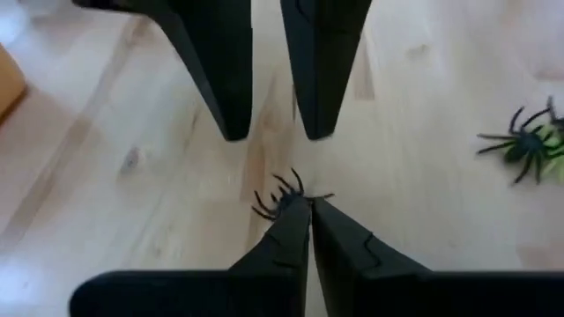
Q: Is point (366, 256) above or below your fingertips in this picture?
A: below
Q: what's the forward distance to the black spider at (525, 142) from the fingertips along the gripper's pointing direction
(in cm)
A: 2.5cm
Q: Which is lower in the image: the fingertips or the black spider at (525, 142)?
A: the fingertips
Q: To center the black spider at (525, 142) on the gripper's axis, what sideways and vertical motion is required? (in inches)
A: right by 3.8in; up by 0.8in
